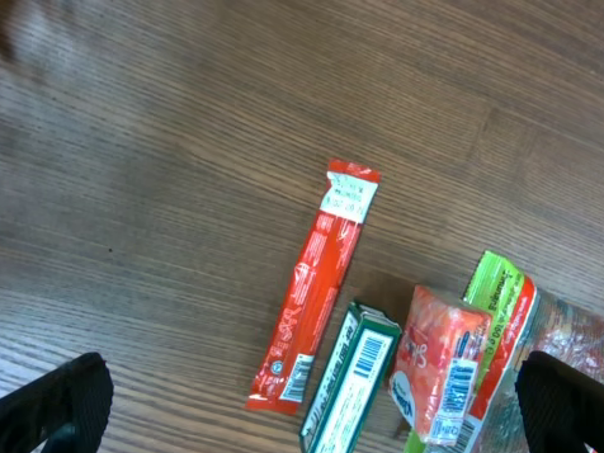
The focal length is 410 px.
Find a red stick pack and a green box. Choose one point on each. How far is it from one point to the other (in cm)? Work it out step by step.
Red stick pack: pixel (281, 380), depth ≈ 24.1 cm
Green box: pixel (364, 347), depth ≈ 22.3 cm
Gap across the image ≈ 5.3 cm
Depth gap = 24.1 - 22.3 = 1.8 cm
Straight-line distance = √(gap across the image² + depth gap²) = √(5.3² + 1.8²) = 5.6 cm
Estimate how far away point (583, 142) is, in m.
0.271
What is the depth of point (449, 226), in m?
0.260
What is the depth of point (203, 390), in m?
0.244
